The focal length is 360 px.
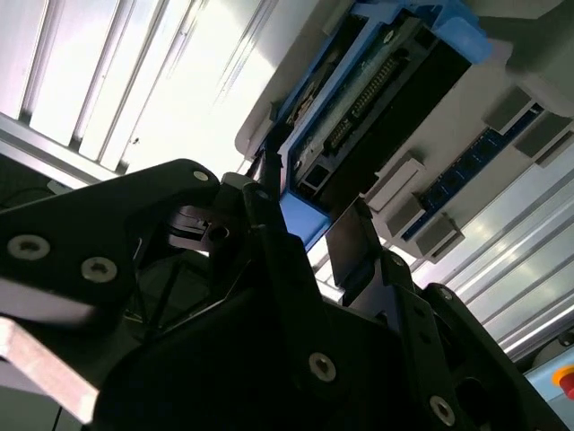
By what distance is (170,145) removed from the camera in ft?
0.946

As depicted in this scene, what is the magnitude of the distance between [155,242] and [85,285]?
3.9 centimetres

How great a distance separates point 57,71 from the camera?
10.20 inches

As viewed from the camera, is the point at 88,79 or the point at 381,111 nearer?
the point at 381,111

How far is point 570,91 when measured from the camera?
12.0 centimetres

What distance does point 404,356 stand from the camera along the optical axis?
8.0 centimetres

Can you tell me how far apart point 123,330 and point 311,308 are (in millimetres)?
38

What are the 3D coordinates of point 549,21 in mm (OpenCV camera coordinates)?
(90, -65, 120)

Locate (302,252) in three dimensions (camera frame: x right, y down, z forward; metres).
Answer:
(0.004, 0.011, 0.094)

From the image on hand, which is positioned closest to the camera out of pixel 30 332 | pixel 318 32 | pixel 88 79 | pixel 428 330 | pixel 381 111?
pixel 30 332

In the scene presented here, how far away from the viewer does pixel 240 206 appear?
11.3cm

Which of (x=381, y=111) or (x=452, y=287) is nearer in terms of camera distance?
(x=381, y=111)

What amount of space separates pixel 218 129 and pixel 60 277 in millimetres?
233

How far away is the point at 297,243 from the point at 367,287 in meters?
0.036

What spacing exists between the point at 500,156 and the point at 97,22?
12.39 inches

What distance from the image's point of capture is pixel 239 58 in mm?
253

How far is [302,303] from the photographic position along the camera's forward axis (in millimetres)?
78

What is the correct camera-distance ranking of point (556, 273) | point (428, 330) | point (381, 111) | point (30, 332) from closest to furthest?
point (30, 332) < point (428, 330) < point (381, 111) < point (556, 273)

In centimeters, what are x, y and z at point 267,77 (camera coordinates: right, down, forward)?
(-1.3, -9.8, 25.8)

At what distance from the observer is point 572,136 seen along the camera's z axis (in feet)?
0.816

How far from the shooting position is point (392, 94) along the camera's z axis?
0.113m

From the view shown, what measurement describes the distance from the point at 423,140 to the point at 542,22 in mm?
151

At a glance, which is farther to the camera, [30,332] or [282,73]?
[282,73]
